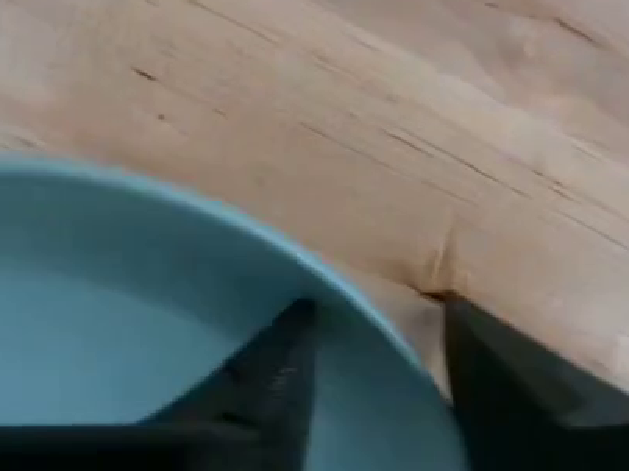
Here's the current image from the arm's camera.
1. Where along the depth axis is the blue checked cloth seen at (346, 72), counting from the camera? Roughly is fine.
I can't see the blue checked cloth here.
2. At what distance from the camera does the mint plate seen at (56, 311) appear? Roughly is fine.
104 millimetres
